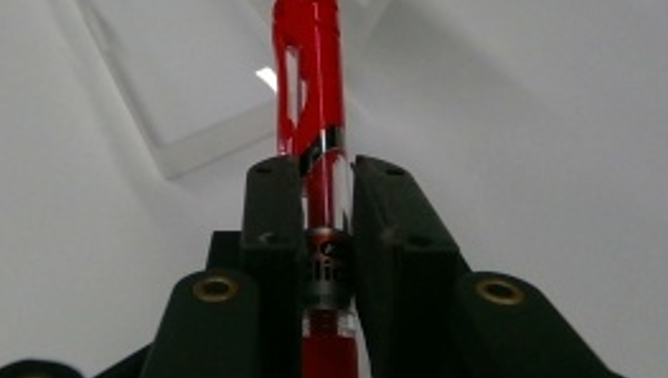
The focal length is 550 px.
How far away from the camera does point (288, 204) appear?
0.278ft

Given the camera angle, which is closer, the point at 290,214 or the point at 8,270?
the point at 290,214

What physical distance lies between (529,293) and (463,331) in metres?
0.011

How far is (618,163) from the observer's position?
8.16 inches

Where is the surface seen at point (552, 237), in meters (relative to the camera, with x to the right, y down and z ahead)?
(0.071, 0.015, 0.191)

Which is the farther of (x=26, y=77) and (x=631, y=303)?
(x=26, y=77)

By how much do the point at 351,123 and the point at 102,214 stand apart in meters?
0.096

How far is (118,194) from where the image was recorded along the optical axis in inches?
7.39

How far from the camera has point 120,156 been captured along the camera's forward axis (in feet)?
0.640

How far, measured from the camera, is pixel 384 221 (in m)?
0.081

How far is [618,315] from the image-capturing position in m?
0.180

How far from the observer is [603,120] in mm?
217

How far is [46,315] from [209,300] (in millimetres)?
126

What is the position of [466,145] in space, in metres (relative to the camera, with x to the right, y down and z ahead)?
(0.047, -0.016, 0.207)

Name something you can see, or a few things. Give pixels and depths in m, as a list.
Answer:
- glossy red pen (311,84): 0.111 m

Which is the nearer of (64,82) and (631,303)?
(631,303)

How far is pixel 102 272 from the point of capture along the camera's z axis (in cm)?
17.3

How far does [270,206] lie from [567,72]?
182mm
